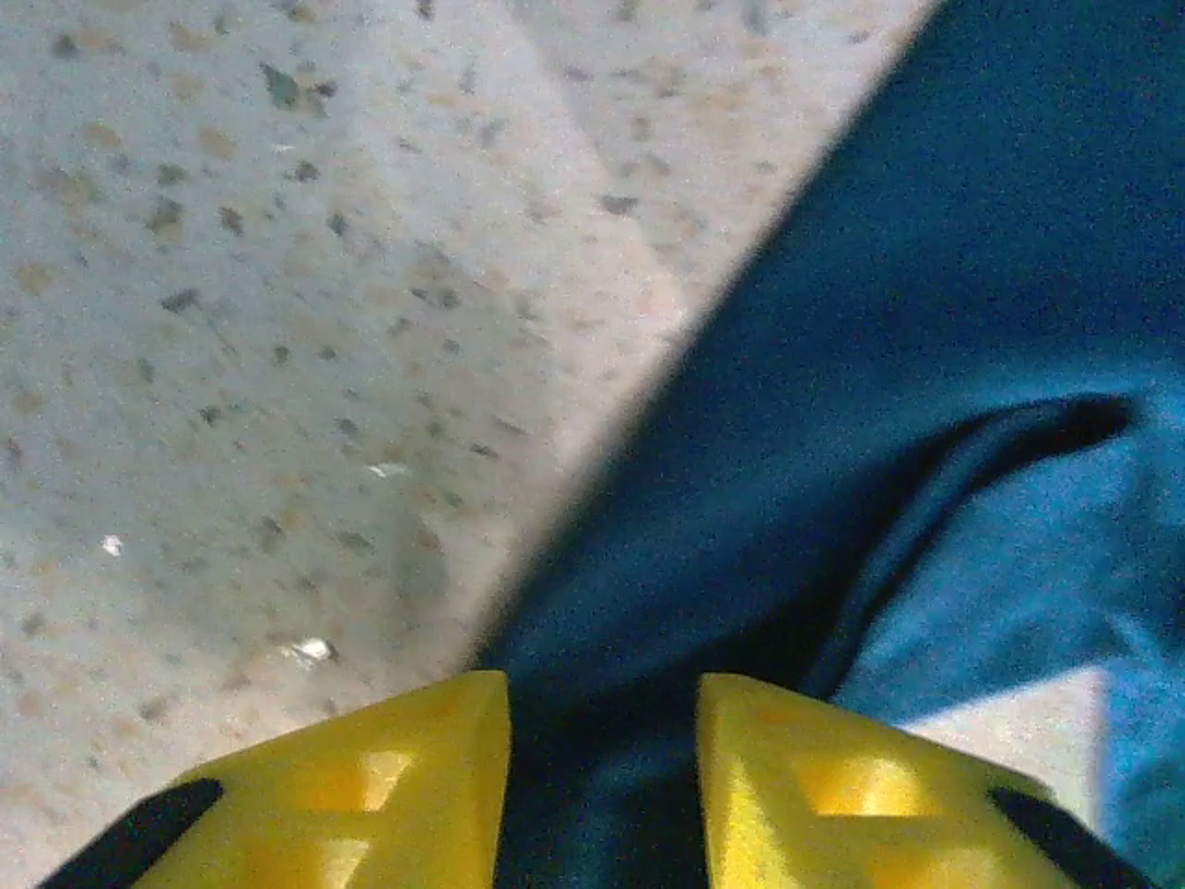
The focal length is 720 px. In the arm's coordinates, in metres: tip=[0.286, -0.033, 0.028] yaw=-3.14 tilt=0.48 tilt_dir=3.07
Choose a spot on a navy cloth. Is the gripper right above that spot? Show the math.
Navy cloth: pixel (895, 500)
Going straight down, the gripper lands at: (548, 624)
Error right in the image ≈ 0.059 m
Error up in the image ≈ 0.009 m
Image right, in the arm's axes = (cos(yaw), sin(yaw)) = (cos(-3.14), sin(-3.14)) = (-1.000, -0.002)
Image up, in the arm's axes = (-sin(yaw), cos(yaw)) = (0.002, -1.000)
Move = error right * image right + error up * image up = 0.059 * (-1.000, -0.002) + 0.009 * (0.002, -1.000) = (-0.059, -0.009) m
Goal = tip + move = (0.286, -0.033) + (-0.059, -0.009) = (0.227, -0.042) m
Distance to move = sqrt((-0.059)^2 + (-0.009)^2) = 0.060 m
Lined up (within 0.02 m)? 0.060 >= 0.02, so no
